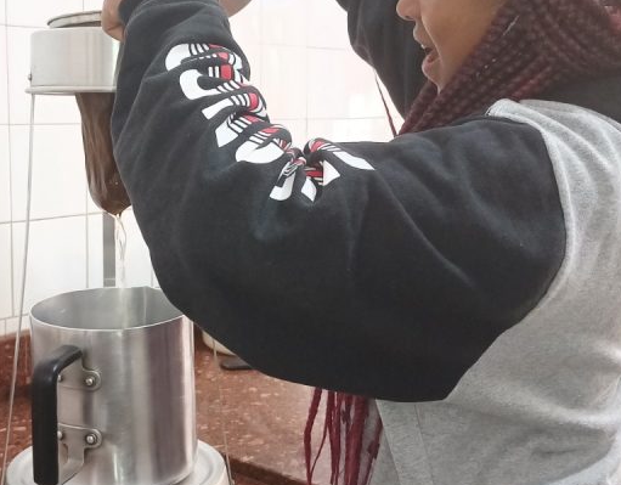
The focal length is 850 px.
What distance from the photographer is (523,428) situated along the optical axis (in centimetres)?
67

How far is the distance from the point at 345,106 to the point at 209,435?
0.96m

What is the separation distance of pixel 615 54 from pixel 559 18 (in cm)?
4

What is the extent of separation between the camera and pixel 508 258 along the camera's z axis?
0.54 m

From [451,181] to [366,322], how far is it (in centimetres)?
10

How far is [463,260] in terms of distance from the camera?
20.8 inches

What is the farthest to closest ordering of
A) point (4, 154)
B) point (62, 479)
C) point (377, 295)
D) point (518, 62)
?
point (4, 154) > point (62, 479) > point (518, 62) > point (377, 295)

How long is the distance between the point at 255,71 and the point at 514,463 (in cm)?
107

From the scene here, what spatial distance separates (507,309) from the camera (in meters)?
0.55

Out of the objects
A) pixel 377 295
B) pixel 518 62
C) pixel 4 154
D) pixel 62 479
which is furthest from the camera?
pixel 4 154

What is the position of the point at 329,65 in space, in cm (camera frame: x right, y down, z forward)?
(4, -37, 178)

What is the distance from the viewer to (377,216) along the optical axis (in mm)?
525

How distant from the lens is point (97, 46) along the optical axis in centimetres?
72

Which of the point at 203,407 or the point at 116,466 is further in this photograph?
the point at 203,407

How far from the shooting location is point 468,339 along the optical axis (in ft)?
1.85

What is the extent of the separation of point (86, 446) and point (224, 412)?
420 mm

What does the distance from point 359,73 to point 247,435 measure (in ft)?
3.33

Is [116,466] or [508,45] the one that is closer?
[508,45]

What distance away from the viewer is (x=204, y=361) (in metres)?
1.40

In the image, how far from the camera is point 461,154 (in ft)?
1.79

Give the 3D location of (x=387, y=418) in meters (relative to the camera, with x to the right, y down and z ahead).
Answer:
(0.06, 0.14, 0.68)

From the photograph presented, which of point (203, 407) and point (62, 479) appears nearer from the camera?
point (62, 479)

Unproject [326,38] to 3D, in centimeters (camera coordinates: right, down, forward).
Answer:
(3, -42, 176)
